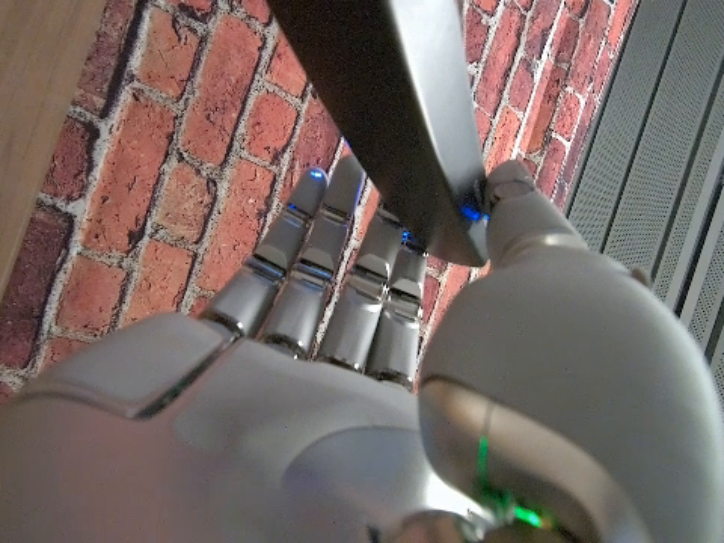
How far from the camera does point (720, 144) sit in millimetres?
1109

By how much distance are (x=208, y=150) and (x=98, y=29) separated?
16.1 centimetres

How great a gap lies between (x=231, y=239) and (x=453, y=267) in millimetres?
404

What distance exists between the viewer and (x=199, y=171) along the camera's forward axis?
1.514 ft

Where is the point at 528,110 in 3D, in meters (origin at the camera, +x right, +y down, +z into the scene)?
(0.336, -0.298, 0.680)

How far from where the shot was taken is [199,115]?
0.453 meters

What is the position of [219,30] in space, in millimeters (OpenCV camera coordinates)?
(-186, -290, 451)

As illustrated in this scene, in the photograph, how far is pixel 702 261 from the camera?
3.459 ft

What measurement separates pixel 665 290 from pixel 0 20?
1564 mm

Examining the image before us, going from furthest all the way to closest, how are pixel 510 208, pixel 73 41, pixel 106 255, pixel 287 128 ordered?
pixel 287 128
pixel 106 255
pixel 73 41
pixel 510 208

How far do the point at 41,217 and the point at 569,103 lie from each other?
2.965 ft

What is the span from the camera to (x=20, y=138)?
33.3 centimetres

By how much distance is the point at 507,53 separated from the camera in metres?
0.638

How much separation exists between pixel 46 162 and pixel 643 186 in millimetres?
1671

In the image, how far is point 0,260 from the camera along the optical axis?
0.366 meters

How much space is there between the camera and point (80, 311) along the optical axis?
0.426 m

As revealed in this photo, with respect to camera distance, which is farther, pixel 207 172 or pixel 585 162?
pixel 585 162

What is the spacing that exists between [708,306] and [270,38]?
4.472ft

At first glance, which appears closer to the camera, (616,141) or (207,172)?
(207,172)

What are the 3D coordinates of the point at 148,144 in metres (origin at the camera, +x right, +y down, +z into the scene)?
(-0.273, -0.150, 0.438)

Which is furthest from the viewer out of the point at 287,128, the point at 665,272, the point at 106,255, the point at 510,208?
the point at 665,272

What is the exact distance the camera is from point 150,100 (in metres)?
0.433

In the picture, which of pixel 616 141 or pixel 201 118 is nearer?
pixel 201 118
